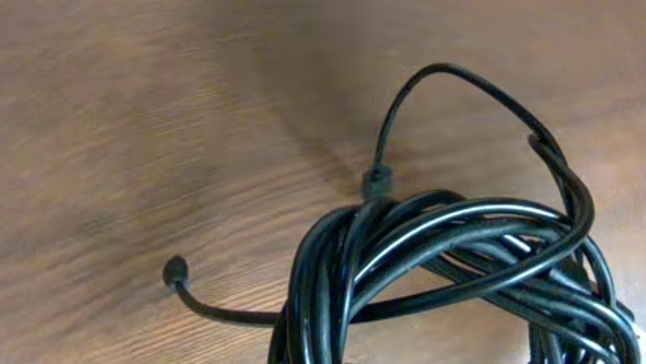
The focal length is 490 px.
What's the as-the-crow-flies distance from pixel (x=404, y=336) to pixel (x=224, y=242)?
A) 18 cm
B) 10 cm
B) 10 cm
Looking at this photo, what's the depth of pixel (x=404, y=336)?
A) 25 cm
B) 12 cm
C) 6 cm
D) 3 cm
A) 25 cm
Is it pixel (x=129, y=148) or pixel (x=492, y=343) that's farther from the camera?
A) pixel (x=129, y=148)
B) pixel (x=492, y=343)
B) pixel (x=492, y=343)
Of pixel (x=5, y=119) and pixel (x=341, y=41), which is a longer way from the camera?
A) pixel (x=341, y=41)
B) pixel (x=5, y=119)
A) pixel (x=341, y=41)
